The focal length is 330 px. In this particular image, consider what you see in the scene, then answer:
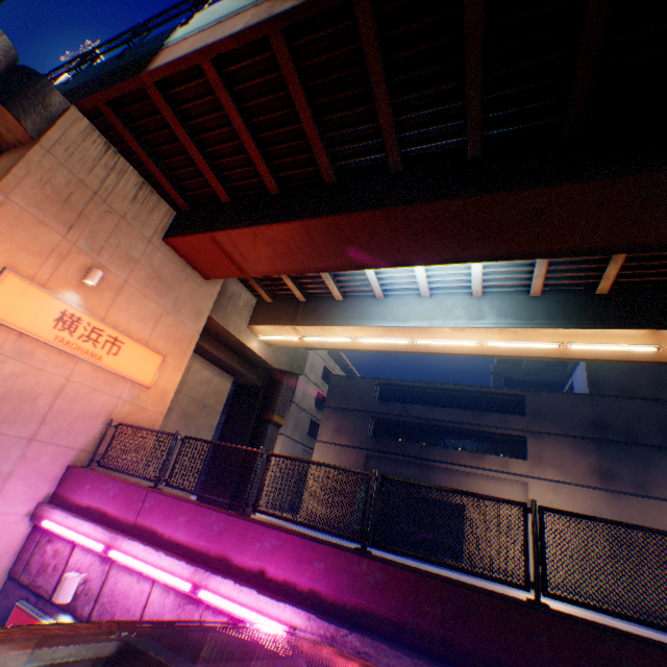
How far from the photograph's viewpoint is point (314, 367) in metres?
34.4

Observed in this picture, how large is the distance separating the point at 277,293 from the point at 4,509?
1086 cm

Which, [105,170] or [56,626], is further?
[105,170]

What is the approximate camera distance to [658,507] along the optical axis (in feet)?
62.6

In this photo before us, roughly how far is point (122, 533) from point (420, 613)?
5.91 m

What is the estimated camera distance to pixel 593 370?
77.2 ft

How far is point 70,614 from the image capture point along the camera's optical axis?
252 inches

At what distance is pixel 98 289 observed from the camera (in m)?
8.91

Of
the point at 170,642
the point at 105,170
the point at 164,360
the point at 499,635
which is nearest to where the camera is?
the point at 170,642

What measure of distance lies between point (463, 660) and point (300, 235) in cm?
871

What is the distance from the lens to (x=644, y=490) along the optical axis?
64.4ft

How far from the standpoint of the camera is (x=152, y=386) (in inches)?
407

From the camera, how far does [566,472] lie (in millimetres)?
21312

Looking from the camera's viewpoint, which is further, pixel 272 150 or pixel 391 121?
pixel 272 150

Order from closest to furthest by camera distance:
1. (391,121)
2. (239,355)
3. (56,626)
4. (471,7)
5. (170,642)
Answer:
(56,626)
(170,642)
(471,7)
(391,121)
(239,355)

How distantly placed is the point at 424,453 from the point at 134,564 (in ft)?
72.1

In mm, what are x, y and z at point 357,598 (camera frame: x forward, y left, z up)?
(4918, -361, -3911)

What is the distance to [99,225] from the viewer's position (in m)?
8.91

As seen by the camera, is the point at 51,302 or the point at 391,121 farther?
the point at 51,302

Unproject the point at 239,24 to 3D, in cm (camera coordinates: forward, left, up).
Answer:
(677, 191, 627)

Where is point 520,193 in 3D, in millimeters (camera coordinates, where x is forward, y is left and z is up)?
(6578, -3690, 2765)

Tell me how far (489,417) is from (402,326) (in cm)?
1638

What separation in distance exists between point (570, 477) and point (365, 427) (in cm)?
1396
